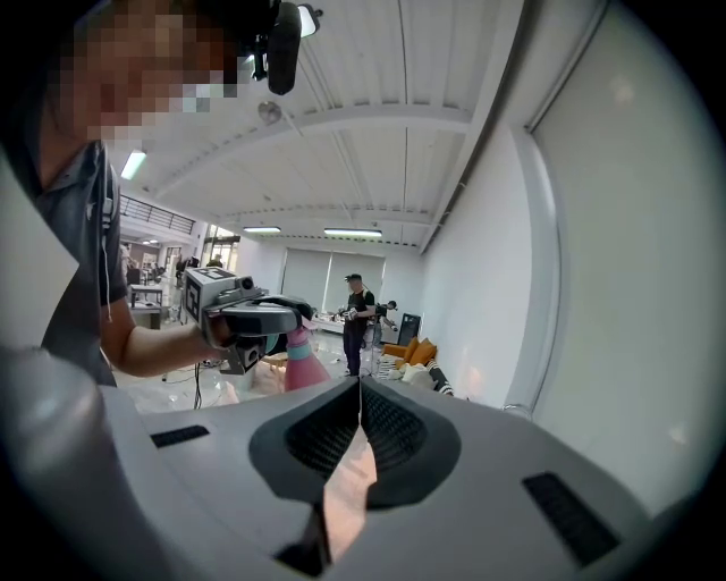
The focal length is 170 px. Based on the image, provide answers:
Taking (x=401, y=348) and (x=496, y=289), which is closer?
(x=496, y=289)

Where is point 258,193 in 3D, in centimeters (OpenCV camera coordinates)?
(-195.2, -179.6, 264.1)

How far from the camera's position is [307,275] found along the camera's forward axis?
4766mm

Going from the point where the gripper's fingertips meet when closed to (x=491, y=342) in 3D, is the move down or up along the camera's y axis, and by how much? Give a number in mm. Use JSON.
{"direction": "down", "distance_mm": 258}

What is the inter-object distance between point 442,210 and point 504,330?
1.949 metres

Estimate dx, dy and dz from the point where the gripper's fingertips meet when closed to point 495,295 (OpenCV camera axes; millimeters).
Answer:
(835, -20, 821)

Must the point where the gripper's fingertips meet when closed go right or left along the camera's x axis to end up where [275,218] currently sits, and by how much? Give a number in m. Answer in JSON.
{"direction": "left", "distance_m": 1.924}

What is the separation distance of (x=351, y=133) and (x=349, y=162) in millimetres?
452

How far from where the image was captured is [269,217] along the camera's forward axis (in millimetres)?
3371

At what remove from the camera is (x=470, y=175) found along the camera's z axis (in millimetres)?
1439

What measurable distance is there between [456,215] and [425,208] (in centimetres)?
75.8

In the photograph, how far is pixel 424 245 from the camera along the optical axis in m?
3.691

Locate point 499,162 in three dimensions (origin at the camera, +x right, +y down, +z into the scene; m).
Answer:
(0.951, -0.892, 0.843)

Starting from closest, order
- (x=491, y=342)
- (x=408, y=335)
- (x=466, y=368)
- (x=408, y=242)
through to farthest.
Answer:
1. (x=491, y=342)
2. (x=466, y=368)
3. (x=408, y=335)
4. (x=408, y=242)

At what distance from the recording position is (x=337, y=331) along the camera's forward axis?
4.598 metres

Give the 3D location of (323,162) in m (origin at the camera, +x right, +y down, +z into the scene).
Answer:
(-0.498, -1.603, 1.839)

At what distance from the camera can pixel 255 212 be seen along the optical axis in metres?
3.433

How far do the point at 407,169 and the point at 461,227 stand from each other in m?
0.927

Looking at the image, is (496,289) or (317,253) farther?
(317,253)

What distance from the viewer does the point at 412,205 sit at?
2570 mm

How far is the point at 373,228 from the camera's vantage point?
369.5 centimetres

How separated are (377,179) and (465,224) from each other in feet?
4.197

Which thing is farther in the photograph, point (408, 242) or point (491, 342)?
point (408, 242)

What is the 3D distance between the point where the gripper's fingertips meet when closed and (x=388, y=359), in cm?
258.0

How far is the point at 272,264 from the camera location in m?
4.738

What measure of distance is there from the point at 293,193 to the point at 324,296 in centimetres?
278.2

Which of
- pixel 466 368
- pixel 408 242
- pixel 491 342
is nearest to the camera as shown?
pixel 491 342
